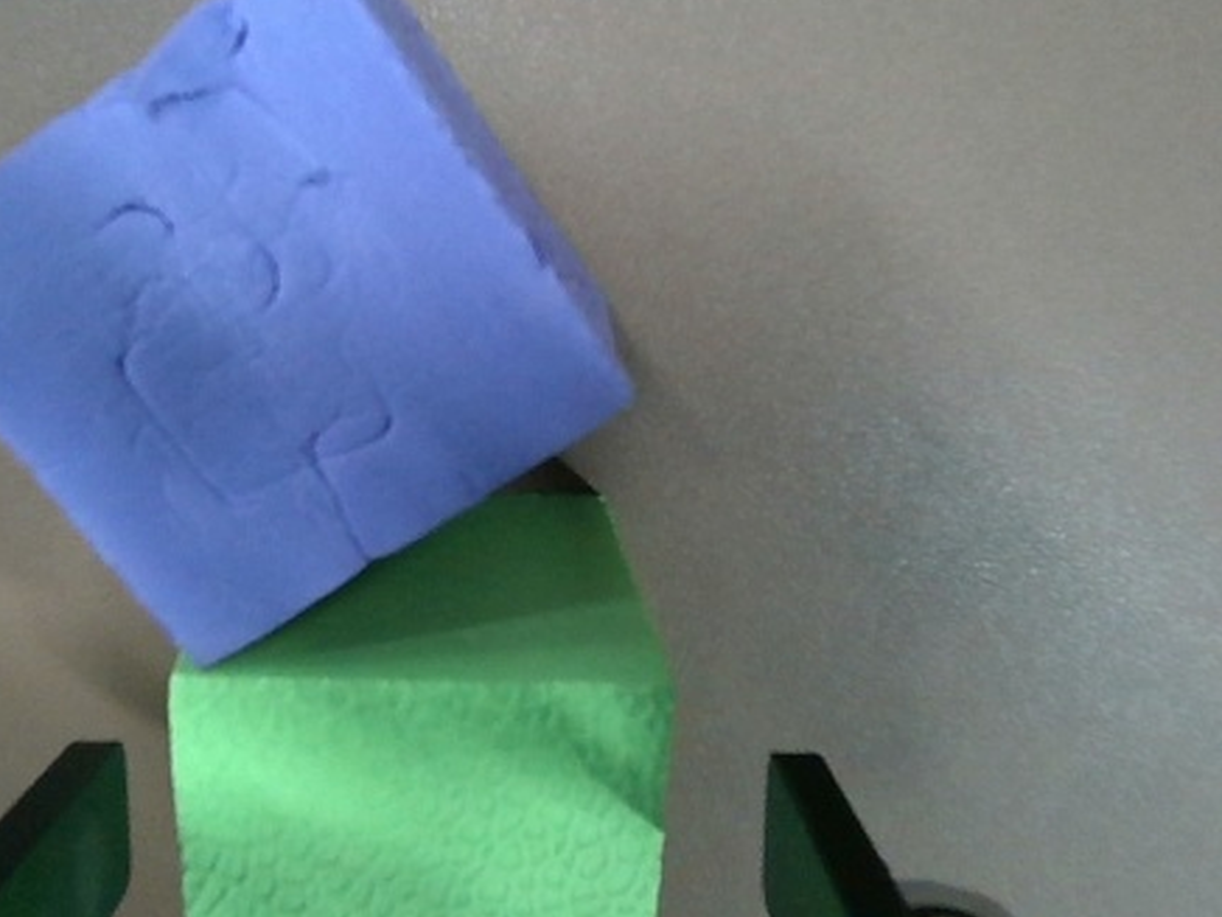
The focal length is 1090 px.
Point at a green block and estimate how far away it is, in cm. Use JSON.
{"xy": [427, 848], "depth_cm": 13.6}
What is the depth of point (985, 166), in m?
0.17
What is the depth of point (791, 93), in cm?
16.8
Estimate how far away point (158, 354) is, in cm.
11.7
